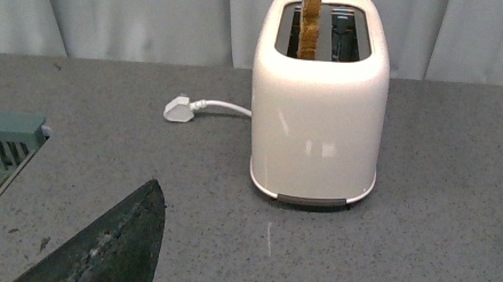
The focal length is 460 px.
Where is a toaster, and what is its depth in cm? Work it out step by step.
Position in the image: (318, 107)
Endpoints: (253, 92), (385, 101)
Size in pixels = sqrt((385 - 253)^2 + (101 - 92)^2) = 132 px
Actual size ≈ 12.2 cm
Distance = focal length * actual size / size in pixels = 460 * 12.2 / 132 = 42.5 cm
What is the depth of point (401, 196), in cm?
50.4
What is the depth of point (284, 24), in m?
0.470
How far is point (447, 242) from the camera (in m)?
0.452
